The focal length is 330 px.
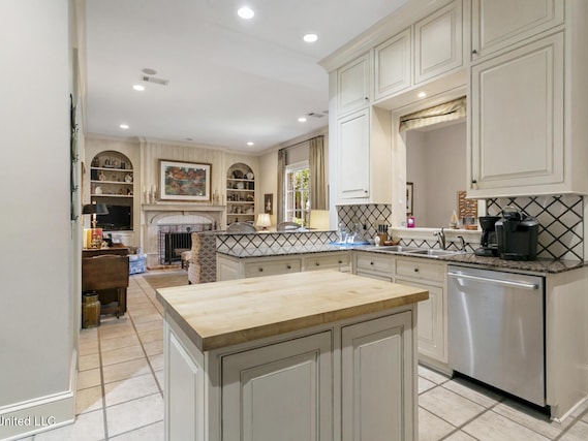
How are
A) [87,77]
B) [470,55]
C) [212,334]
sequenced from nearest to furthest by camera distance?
[212,334], [470,55], [87,77]

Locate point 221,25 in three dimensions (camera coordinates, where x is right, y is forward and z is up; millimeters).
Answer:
(-690, 3148, 1869)

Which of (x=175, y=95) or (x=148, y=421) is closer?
(x=148, y=421)

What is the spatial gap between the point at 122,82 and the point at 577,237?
526cm

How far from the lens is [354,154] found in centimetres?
361

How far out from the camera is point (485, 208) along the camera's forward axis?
276 cm

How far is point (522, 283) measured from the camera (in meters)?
1.99

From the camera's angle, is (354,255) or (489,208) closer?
(489,208)

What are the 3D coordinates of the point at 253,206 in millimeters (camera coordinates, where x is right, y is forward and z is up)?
(-1199, 9827, 433)

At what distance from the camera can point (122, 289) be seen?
405cm

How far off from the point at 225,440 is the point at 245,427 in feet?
0.21

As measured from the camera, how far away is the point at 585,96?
212 cm

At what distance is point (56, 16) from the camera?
1.89m

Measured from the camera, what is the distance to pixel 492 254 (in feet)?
8.09

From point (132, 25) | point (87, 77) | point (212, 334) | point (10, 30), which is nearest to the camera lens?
point (212, 334)

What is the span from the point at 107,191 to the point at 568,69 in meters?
8.68

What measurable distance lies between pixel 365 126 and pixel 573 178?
1899mm

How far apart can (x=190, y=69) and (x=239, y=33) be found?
3.69 ft

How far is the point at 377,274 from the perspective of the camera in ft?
10.1

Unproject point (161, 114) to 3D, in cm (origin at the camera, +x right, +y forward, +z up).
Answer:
(-241, 601, 194)

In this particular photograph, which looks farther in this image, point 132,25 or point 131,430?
point 132,25

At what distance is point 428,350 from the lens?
263cm

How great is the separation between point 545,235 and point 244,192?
317 inches
